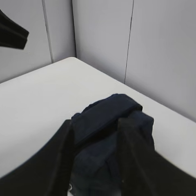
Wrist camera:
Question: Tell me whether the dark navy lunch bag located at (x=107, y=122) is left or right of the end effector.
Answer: right

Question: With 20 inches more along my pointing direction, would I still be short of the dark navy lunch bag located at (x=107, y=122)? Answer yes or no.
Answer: No

